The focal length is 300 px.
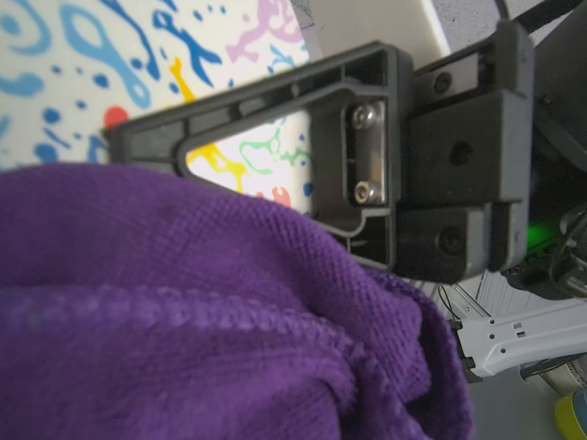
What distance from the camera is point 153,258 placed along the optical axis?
0.162 feet

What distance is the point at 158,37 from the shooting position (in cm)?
6.8

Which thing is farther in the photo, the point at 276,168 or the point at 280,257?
the point at 276,168

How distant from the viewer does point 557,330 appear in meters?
0.331

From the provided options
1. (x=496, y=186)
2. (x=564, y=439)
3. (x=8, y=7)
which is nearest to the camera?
(x=8, y=7)

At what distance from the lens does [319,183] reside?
0.099 metres

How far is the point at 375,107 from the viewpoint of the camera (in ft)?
0.311

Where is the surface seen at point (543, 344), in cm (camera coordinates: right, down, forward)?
(27.9, 13.2, 33.8)

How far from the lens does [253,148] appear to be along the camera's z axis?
0.276ft

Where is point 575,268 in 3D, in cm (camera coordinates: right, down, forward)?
(15.3, 2.5, 16.7)

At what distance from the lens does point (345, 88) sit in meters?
0.086

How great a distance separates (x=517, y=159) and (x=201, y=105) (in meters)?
0.081

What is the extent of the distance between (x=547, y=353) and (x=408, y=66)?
39.1 cm

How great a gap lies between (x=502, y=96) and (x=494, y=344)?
0.375 meters

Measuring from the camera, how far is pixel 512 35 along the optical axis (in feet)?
0.274

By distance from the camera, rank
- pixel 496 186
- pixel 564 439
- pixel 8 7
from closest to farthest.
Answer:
pixel 8 7 < pixel 496 186 < pixel 564 439

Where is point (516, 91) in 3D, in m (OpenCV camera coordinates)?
(0.058, -0.032, 0.083)

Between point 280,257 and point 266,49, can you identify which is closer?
point 280,257

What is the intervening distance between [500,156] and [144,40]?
0.089 meters

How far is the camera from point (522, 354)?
34.5cm

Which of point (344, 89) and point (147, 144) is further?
point (344, 89)

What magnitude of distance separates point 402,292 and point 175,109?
68 millimetres

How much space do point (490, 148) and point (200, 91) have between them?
0.075 metres
